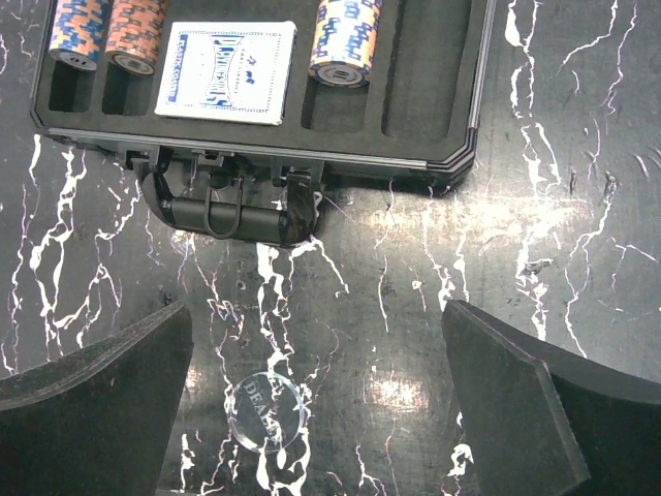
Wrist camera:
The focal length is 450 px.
State how much farther from the camera the spot at column 279, row 351 is than the spot at column 603, row 213. Use cm. Roughly is fine. Number only.
4
How far from the camera would you say the table at column 608, row 258 is in cm? Roughly is fine. Number only.
29
What's the z-distance of the dealer button at column 268, row 411 from the camera in cm? Roughly is fine. Number only.
33
How far are the table at column 608, row 258 and the spot at column 279, row 351 from each other in cm? Roughly is fine. Number only.
23
